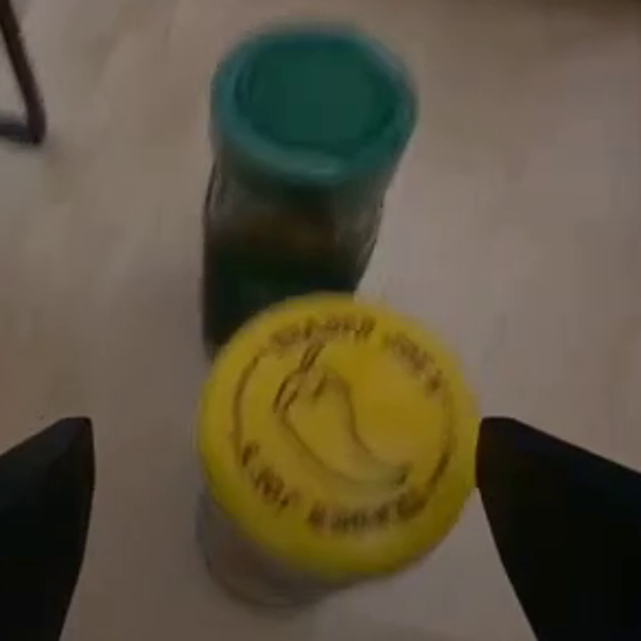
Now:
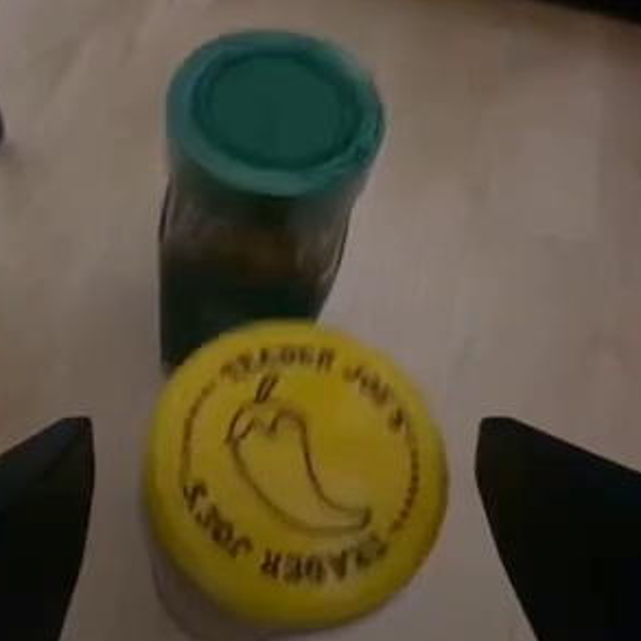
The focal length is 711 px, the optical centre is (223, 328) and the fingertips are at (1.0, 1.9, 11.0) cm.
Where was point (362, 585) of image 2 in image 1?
[403, 535]
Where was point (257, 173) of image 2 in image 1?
[297, 157]
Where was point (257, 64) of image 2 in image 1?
[293, 53]
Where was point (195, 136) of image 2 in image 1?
[239, 123]
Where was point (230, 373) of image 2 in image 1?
[277, 343]
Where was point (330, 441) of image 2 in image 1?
[371, 404]
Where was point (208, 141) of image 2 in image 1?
[251, 127]
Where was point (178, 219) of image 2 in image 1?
[222, 202]
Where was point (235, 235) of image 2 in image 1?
[276, 216]
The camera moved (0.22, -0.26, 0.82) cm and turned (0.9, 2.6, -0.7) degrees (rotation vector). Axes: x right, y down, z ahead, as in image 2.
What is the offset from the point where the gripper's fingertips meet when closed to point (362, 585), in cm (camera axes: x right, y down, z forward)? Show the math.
Same point in image 1: (403, 535)
Lens distortion: small
Corrected for the turn = (403, 535) rotated by (-0.9, -2.6, 0.7) degrees = (367, 547)
Shift in y = 547 − 585 = -38 px
Pixels from centre = 547 − 328 = 219 px
Depth = (focal length × move down − pixels from centre × move ahead) / shift = (711 × (-0.26) − 219 × 0.82) / (-38) = (-184.86 − 179.58) / (-38) = -364.44 / (-38) = 9.6 cm
Right of the camera = (x − centre x) × depth / focal length = (362 − 223) × 9.6 / 711 = 1.9 cm
Down from the camera = (y − centre y) × depth / focal length = (585 − 328) × 9.6 / 711 = 3.5 cm
Offset = (right, down, depth) − fingertips = (1.9, 3.5, 9.6) − (1.0, 1.9, 11.0) = (0.9, 1.6, -1.4) cm
Between the fingers? maybe
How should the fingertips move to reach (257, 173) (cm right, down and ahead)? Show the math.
Same point in image 1: (297, 157)
Lens distortion: small
Corrected for the turn = (297, 157) rotated by (-0.9, -2.6, 0.7) degrees = (266, 170)
Shift in x = 266 − 257 = 9 px, too small to triangulate
Estimated depth ≈ 12.8 cm
Right of the camera = (x − centre x) × depth / focal length = (257 − 223) × 12.8 / 711 = 0.6 cm
Down from the camera = (y − centre y) × depth / focal length = (173 − 328) × 12.8 / 711 = -2.8 cm
Offset = (right, down, depth) − fingertips = (0.6, -2.8, 12.8) − (1.0, 1.9, 11.0) = (-0.4, -4.7, 1.8) cm
Between the fingers? no
